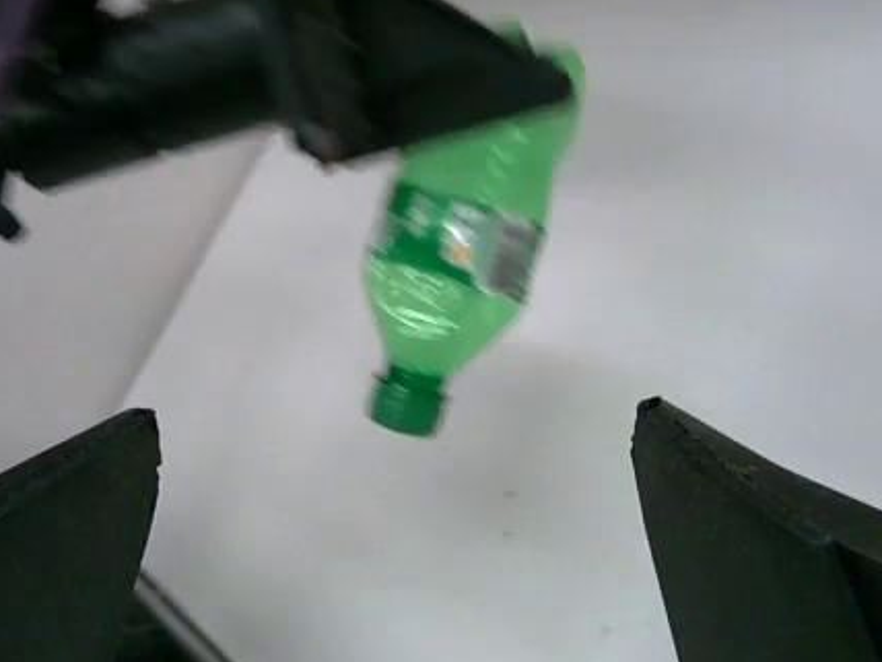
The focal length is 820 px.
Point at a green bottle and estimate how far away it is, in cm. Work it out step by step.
Pixel: (450, 267)
Edge pixels: (387, 212), (535, 256)
Size in pixels = √((535 − 387)² + (256 − 212)²) = 154 px
True size ≈ 5.7 cm
Depth = focal length × true size ÷ size in pixels = 820 × 5.7 ÷ 154 = 30.4 cm
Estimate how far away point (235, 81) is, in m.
0.285
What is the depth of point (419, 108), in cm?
27.9
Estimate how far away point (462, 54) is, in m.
0.277
